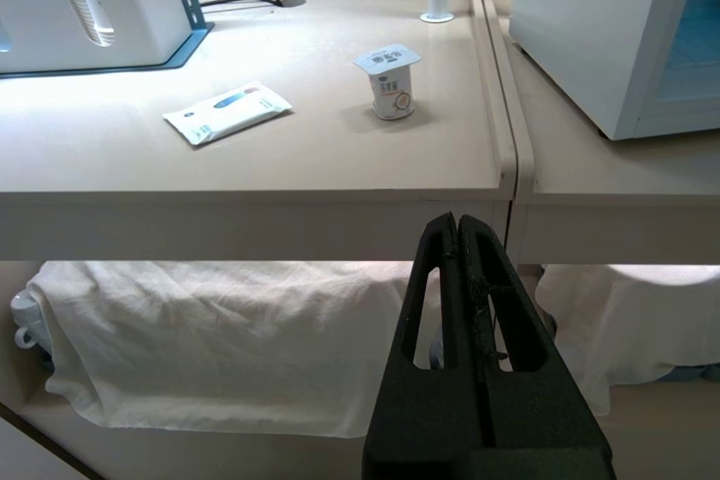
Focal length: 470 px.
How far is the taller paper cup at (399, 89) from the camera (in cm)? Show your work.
True size ≈ 7.8 cm
Edge pixels: (382, 47), (409, 113)
Size in pixels = √((409 - 382)² + (113 - 47)²) = 71 px
Depth = focal length × true size / size in pixels = 470 × 7.8 / 71 = 51.6 cm
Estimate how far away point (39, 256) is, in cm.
51.5
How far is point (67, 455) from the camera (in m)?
0.928
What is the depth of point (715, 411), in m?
0.788
